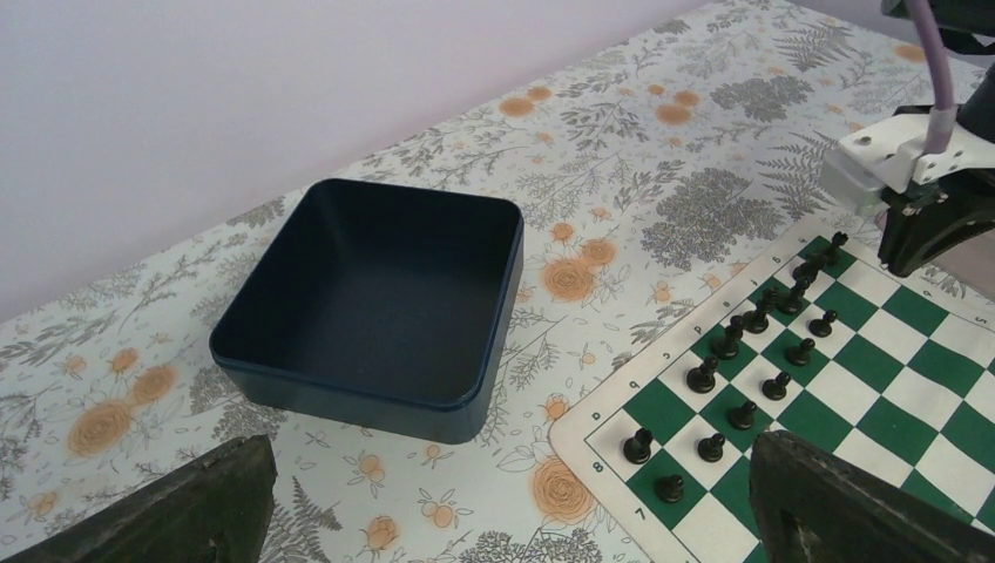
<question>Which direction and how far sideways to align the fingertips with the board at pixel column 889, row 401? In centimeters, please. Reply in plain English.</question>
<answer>The lateral move that lines the hand up with the board at pixel column 889, row 401 is 26.8 cm to the right.</answer>
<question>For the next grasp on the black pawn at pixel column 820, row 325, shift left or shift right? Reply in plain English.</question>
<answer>With the gripper as reference, the black pawn at pixel column 820, row 325 sits to the right.</answer>
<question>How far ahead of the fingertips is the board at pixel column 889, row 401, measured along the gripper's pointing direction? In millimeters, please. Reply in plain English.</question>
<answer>Looking down the gripper's axis, the fingertips are behind the board at pixel column 889, row 401 by 214 mm.</answer>
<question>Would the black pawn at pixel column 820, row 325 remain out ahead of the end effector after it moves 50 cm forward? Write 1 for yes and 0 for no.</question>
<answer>0</answer>
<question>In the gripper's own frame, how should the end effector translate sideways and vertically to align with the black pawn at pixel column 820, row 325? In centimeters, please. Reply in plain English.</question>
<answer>The alignment correction needed for the black pawn at pixel column 820, row 325 in the gripper frame is 24.0 cm to the right and 12.3 cm down.</answer>
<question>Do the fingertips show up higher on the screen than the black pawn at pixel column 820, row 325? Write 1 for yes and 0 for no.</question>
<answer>0.</answer>
